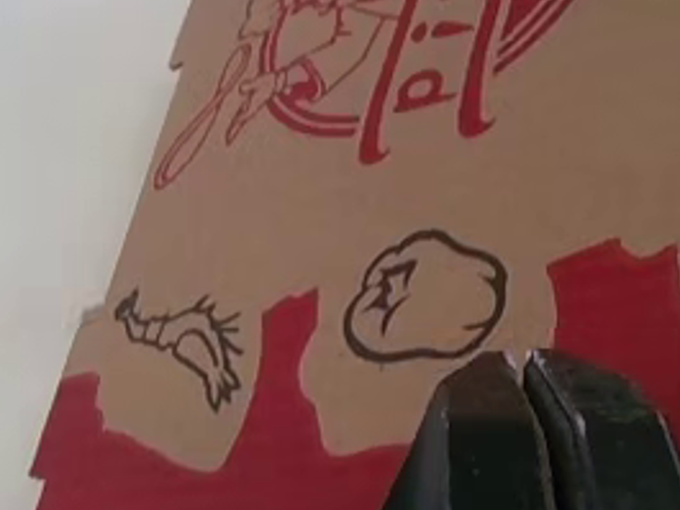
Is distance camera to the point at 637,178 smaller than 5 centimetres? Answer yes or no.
No.
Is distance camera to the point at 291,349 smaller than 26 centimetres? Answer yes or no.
Yes.
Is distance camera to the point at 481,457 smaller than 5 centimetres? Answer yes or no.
No.
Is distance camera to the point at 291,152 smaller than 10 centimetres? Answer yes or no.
No.
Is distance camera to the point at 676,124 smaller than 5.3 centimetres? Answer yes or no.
No.
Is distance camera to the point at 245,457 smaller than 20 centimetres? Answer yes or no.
Yes.
